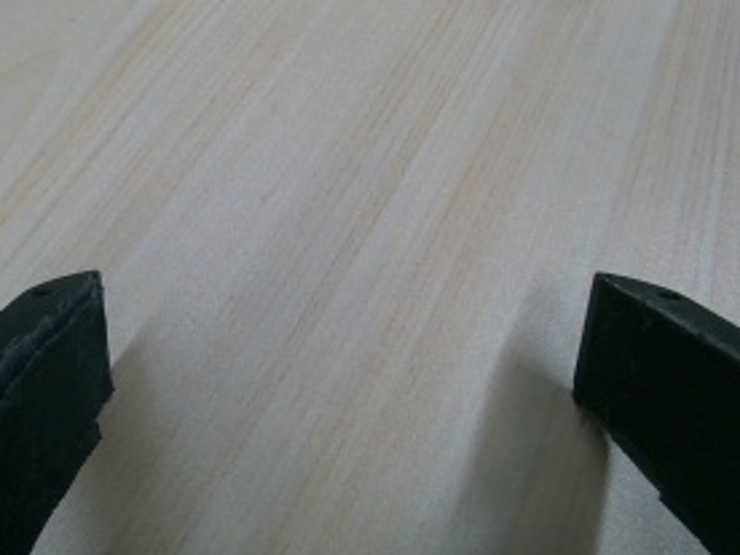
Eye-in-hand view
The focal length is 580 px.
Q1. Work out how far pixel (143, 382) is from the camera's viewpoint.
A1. ~9.9 cm

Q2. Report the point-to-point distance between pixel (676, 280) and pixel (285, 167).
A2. ~8.2 cm

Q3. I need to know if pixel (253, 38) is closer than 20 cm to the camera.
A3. yes

